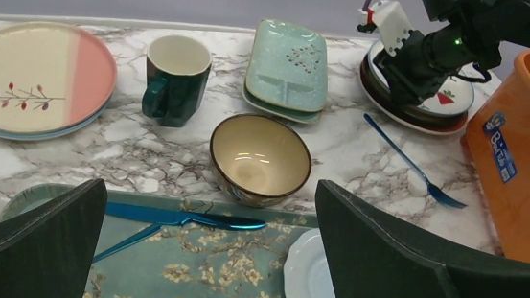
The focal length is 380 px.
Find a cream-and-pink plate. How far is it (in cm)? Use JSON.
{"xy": [36, 77], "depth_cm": 52.3}
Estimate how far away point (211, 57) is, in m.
0.49
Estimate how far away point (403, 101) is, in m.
0.60
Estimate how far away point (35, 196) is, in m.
0.43
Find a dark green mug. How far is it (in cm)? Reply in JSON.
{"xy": [179, 60], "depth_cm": 47.8}
